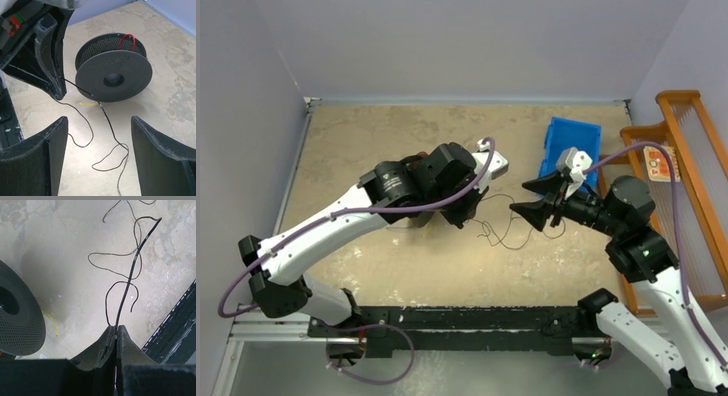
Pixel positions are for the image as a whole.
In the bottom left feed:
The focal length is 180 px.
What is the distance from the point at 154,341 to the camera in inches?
16.23

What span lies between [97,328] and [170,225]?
29.5 centimetres

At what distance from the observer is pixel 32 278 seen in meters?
0.419

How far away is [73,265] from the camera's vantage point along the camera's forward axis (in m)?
0.409

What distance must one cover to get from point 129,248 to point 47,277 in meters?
0.195

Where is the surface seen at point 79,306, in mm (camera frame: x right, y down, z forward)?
(-41, 19, 418)

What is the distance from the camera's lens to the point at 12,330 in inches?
11.33

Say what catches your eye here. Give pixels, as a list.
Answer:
- black cable [132,268]

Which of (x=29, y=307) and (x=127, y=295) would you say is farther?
(x=127, y=295)

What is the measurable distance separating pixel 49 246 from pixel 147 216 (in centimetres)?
23.0

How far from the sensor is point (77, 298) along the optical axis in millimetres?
416

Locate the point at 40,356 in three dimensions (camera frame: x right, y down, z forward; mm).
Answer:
(-133, 138, 438)

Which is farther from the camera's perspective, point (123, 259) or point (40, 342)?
point (123, 259)

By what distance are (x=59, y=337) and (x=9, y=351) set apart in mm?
173

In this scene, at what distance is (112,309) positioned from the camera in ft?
1.357

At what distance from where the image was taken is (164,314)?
15.99 inches

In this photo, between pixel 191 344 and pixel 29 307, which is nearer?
pixel 29 307

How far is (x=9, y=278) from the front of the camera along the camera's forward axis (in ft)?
1.197
